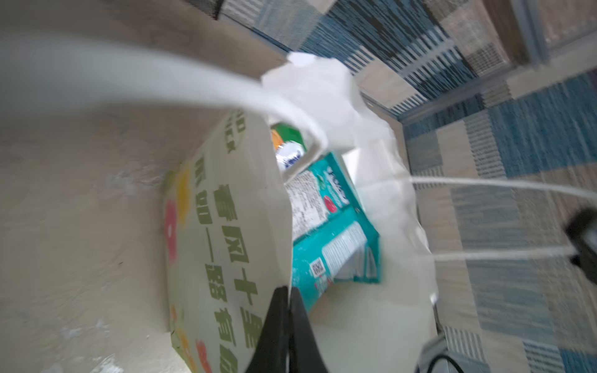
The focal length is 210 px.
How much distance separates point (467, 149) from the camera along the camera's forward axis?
28.33 inches

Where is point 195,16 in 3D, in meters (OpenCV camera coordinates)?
(-0.183, -0.303, 0.409)

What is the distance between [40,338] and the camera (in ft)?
0.707

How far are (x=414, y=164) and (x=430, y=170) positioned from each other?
0.066 metres

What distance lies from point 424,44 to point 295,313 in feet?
2.351

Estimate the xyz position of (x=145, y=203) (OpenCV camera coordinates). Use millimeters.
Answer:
(-201, 30, 293)

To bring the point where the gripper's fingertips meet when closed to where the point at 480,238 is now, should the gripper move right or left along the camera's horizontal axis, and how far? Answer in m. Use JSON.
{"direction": "right", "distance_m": 0.608}

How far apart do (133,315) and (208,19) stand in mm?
495

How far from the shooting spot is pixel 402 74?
25.79 inches

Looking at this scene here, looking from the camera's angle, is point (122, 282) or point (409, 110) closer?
point (122, 282)

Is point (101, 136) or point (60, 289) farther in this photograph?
point (101, 136)

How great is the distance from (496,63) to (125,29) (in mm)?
941

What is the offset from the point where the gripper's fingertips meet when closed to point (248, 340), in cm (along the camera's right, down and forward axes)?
(-2.2, 3.2, 1.9)

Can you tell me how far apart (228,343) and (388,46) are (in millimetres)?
682

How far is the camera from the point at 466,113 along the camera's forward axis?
73.3cm

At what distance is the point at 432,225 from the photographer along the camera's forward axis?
0.772m

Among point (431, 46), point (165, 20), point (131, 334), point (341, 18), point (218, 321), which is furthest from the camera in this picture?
point (431, 46)

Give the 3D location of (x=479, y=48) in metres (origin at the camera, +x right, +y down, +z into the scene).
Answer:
(0.531, -0.345, 0.579)

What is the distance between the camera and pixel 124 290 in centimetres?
26.0

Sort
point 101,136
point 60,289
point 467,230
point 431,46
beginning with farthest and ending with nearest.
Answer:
point 467,230 → point 431,46 → point 101,136 → point 60,289

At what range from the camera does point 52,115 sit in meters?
0.258

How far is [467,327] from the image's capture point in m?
0.653

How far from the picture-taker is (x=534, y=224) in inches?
22.62

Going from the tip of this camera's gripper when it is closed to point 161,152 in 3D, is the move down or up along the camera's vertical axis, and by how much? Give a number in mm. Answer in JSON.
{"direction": "up", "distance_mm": 91}

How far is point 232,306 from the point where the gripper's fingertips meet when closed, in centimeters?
4.9

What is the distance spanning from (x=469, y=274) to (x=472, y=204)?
8.25 inches

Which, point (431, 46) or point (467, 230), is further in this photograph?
point (467, 230)
